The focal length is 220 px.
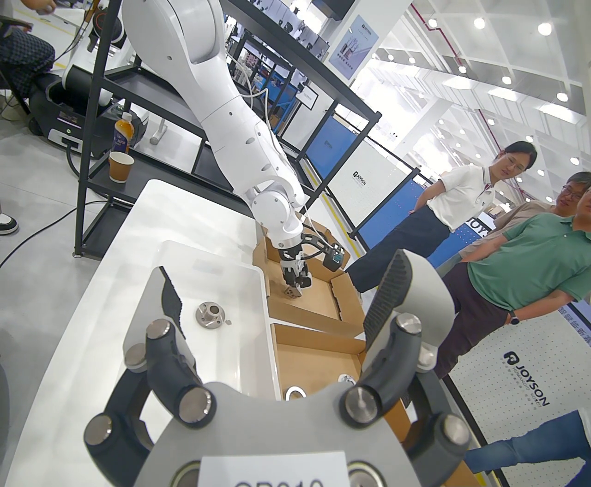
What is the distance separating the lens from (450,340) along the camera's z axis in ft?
3.553

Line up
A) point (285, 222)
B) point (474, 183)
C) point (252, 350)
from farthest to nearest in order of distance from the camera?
1. point (474, 183)
2. point (285, 222)
3. point (252, 350)

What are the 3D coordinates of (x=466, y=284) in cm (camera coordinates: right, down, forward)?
(85.7, 22.0, 105.9)

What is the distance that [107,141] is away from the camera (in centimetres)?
118.1

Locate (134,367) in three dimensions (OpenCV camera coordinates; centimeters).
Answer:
(-5.0, 4.0, 6.8)

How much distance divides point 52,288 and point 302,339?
0.906 metres

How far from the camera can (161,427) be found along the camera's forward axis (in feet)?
0.855

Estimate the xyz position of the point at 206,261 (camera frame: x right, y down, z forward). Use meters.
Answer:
(-0.165, 0.044, 0.427)

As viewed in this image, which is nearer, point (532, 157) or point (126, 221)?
point (126, 221)

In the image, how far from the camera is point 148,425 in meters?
0.255

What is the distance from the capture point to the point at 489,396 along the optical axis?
135.7 centimetres

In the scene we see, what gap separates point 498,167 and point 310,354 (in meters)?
1.431

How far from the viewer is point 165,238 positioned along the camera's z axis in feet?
1.515

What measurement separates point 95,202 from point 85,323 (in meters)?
1.066

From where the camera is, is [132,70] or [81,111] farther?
[81,111]

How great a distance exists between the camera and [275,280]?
59.0 cm

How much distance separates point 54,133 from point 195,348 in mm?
1539

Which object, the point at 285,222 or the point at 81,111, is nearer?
the point at 285,222

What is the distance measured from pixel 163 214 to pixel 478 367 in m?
2.066

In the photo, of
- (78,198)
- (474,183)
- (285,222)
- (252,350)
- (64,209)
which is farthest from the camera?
(474,183)

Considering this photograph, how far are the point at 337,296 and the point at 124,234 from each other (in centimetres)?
55.8

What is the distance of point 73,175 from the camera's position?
3.569 feet

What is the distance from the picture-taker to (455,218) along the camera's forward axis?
4.167 ft
